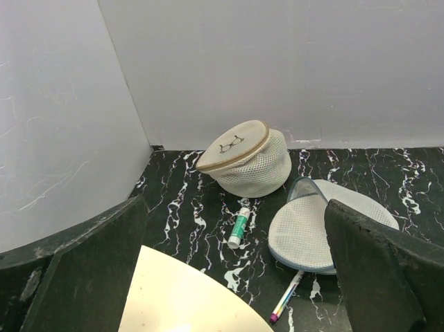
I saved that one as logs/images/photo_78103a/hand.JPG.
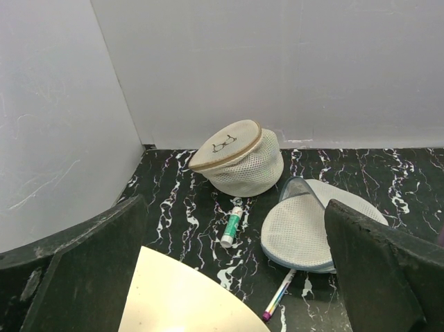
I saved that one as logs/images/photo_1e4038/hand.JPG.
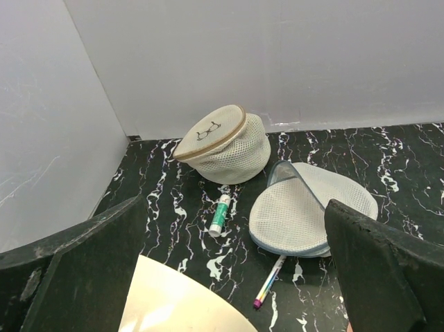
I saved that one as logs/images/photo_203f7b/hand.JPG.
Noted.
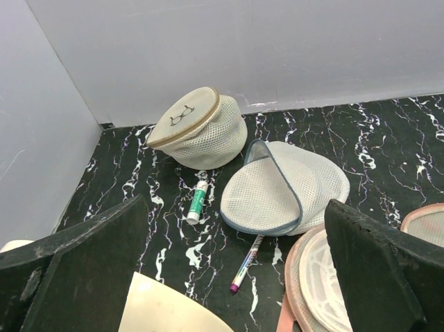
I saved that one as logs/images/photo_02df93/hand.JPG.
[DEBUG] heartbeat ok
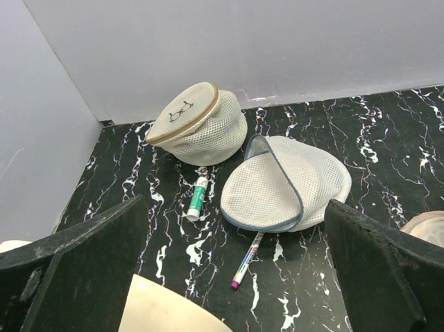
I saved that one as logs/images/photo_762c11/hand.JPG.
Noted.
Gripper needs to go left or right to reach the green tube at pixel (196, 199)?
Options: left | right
left
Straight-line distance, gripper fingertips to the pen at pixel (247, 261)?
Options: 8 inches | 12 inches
12 inches
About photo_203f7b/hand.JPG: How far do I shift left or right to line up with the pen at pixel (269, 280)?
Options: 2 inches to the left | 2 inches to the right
2 inches to the right
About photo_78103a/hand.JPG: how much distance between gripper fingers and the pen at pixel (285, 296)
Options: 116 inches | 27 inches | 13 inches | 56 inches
13 inches
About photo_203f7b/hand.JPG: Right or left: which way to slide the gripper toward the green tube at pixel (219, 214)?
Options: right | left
left
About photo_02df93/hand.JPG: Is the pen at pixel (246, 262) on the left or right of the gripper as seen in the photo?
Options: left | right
right
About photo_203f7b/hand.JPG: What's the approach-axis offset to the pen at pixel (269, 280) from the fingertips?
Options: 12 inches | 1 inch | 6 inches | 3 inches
3 inches
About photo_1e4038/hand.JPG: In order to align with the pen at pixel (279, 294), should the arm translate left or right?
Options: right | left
right
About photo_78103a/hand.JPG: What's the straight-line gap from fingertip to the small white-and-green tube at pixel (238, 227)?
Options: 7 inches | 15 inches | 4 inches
15 inches
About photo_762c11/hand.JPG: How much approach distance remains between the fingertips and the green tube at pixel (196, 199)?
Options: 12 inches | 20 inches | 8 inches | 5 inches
8 inches
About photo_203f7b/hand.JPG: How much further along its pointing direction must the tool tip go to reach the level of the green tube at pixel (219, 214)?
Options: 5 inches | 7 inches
7 inches
